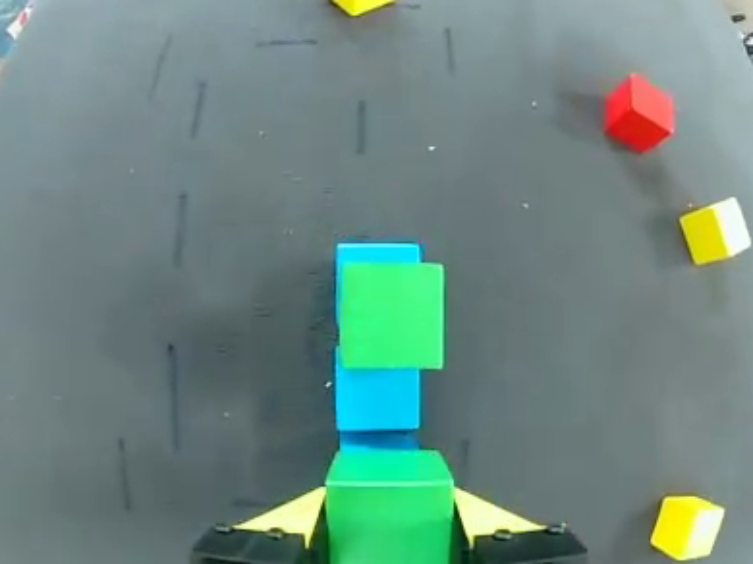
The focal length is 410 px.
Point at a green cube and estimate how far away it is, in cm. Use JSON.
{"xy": [390, 311], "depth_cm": 11.4}
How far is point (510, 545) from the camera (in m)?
0.072
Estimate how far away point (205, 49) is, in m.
0.166
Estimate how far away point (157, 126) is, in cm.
16.4
